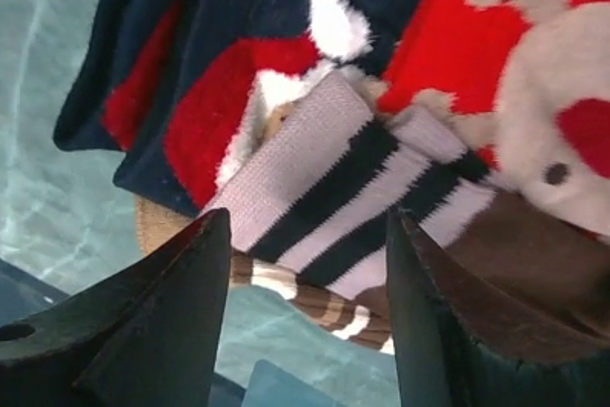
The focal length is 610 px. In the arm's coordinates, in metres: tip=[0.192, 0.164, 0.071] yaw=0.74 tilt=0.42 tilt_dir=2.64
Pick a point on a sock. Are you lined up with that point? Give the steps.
Sock: pixel (309, 201)
Where the gripper would land: (318, 181)
Gap right in the image ≈ -0.003 m
Gap up in the image ≈ -0.008 m
Image right, in the arm's axes = (cos(yaw), sin(yaw)) = (cos(0.74), sin(0.74)) = (0.738, 0.674)
Image up, in the arm's axes = (-sin(yaw), cos(yaw)) = (-0.674, 0.738)
Move = gap right × image right + gap up × image up = -0.003 × (0.738, 0.674) + (-0.008) × (-0.674, 0.738) = (0.003, -0.008) m
Target = tip + move = (0.192, 0.164) + (0.003, -0.008) = (0.195, 0.156) m
Distance to move = √(0.003² + (-0.008)²) = 0.009 m
Lined up (within 0.02 m)? 0.009 < 0.02, so yes
